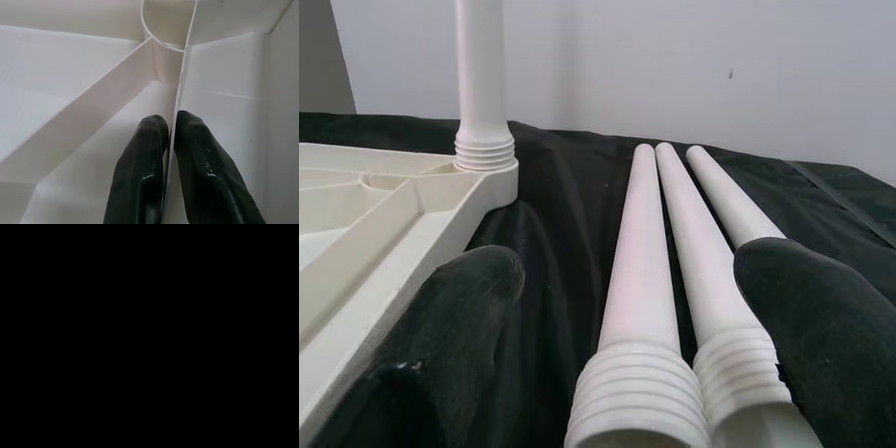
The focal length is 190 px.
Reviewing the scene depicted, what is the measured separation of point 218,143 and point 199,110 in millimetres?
61

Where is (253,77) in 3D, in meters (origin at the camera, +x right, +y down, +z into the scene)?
(0.075, -0.025, 0.140)

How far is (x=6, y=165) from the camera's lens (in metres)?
0.110

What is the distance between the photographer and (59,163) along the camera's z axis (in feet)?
0.436

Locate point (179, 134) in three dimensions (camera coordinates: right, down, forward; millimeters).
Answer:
(11, 10, 79)

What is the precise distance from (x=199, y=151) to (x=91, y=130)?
94 mm

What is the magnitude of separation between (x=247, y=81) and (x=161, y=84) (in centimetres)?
6.4

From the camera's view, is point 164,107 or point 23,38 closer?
point 164,107

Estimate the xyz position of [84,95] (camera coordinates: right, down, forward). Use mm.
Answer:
(-43, -10, 120)

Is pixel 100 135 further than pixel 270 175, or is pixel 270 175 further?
pixel 100 135

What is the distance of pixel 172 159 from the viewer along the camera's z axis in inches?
3.50

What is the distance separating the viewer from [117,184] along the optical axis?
61mm

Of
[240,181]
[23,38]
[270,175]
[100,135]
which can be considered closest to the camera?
[240,181]

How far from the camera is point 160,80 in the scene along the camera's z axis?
0.502 ft

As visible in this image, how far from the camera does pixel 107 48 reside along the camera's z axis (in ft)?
0.581

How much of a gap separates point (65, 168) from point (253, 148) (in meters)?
0.127

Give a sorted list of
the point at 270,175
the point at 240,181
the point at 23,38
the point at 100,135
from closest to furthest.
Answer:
the point at 240,181 < the point at 270,175 < the point at 100,135 < the point at 23,38

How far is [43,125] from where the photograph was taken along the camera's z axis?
11.4 centimetres

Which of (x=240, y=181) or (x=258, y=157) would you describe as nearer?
(x=240, y=181)

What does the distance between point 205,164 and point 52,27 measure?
0.205 metres

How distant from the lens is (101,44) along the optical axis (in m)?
0.181

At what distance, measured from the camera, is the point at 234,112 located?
0.130 meters

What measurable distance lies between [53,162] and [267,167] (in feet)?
0.448
